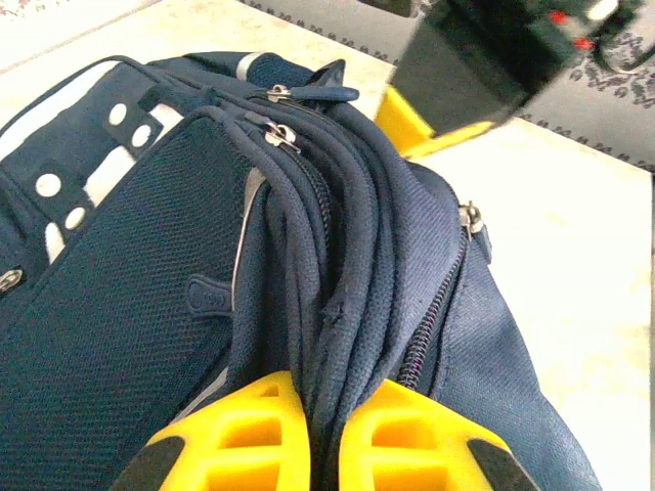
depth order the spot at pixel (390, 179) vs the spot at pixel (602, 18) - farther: The spot at pixel (602, 18)
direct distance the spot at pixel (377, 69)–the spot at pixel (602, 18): 41.7 cm
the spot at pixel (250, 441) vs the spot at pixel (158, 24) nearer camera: The spot at pixel (250, 441)
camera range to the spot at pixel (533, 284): 36.8 cm
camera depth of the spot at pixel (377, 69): 55.2 cm
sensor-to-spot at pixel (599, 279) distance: 38.4 cm
